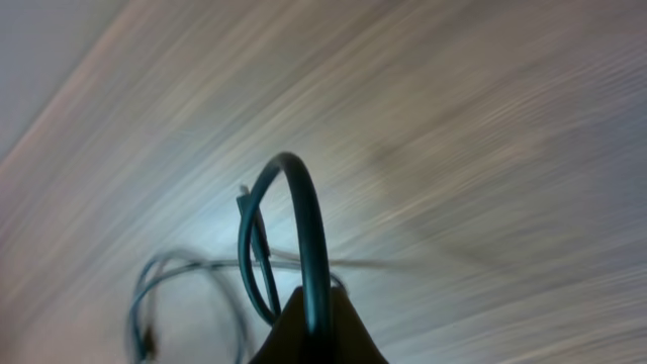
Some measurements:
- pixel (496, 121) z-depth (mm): 235
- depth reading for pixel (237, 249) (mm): 334
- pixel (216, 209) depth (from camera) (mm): 345
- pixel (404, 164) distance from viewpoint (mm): 263
